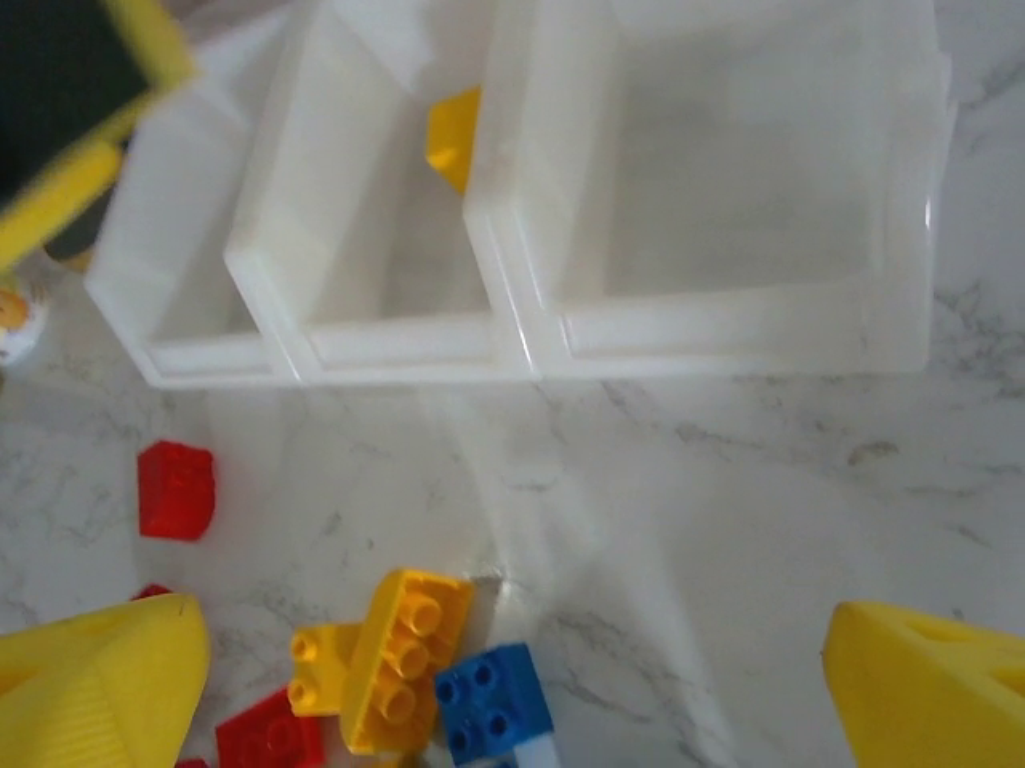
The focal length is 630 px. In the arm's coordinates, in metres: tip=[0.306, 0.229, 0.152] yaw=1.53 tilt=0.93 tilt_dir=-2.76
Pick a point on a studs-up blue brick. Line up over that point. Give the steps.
Studs-up blue brick: at (489, 695)
Going straight down, the gripper lands at: (720, 641)
Error right in the picture ≈ -0.074 m
Error up in the picture ≈ -0.018 m
Picture right, in the arm's axes = (cos(yaw), sin(yaw)) = (cos(1.53), sin(1.53)) = (0.041, 0.999)
Picture up, in the arm's axes = (-sin(yaw), cos(yaw)) = (-0.999, 0.041)
Move = error right × picture right + error up × picture up = -0.074 × (0.041, 0.999) + (-0.018) × (-0.999, 0.041) = (0.015, -0.075) m
New position = tip + move = (0.306, 0.229) + (0.015, -0.075) = (0.321, 0.154) m
Distance to move = √(0.015² + (-0.075)²) = 0.076 m
Lined up already (within 0.02 m)? 0.076 ≥ 0.02, so no
